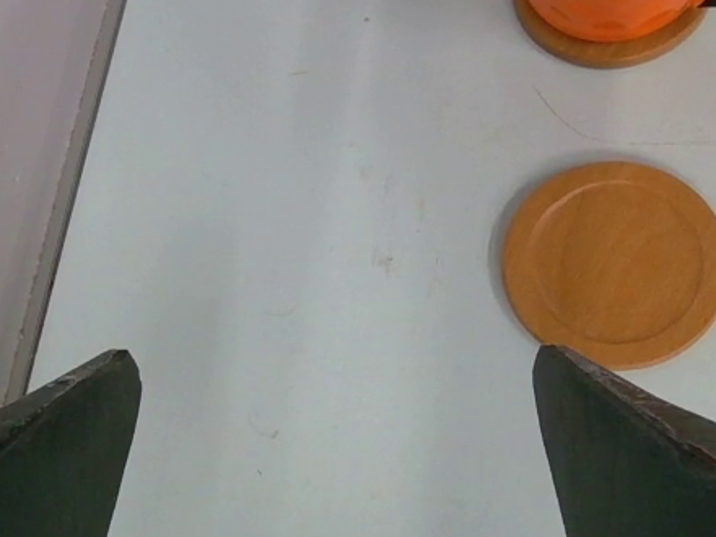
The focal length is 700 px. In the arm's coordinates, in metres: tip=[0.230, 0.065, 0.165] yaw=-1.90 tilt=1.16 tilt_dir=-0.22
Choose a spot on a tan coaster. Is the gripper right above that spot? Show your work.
Tan coaster: pixel (615, 264)
Where the gripper would land: (431, 419)
Error right in the image ≈ 0.080 m
Error up in the image ≈ 0.061 m
Image right, in the arm's axes = (cos(yaw), sin(yaw)) = (cos(-1.90), sin(-1.90)) = (-0.323, -0.946)
Image up, in the arm's axes = (-sin(yaw), cos(yaw)) = (0.946, -0.323)
Move = error right × image right + error up × image up = 0.080 × (-0.323, -0.946) + 0.061 × (0.946, -0.323) = (0.032, -0.095) m
Target = tip + move = (0.230, 0.065) + (0.032, -0.095) = (0.262, -0.030) m
Length of the move = √(0.032² + (-0.095)²) = 0.100 m
Lined up (within 0.02 m)? 0.100 ≥ 0.02, so no
